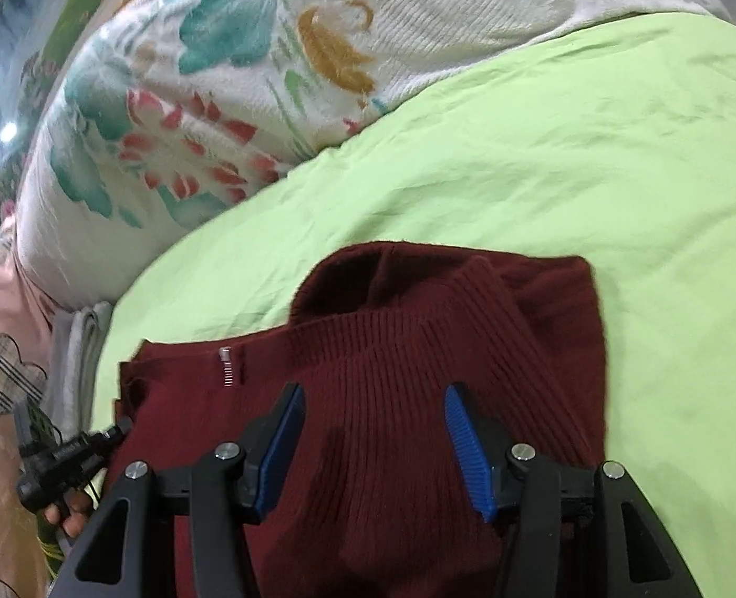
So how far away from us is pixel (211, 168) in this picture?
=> ~35.4 centimeters
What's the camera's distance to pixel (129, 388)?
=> ~28.3 centimeters
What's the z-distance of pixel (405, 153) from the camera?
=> ~24.2 centimeters
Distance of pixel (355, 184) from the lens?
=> ~25.8 centimeters
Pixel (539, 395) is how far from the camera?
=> ~10.3 centimeters
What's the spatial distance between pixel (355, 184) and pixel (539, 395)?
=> ~21.7 centimeters
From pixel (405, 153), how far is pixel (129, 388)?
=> ~37.5 centimeters
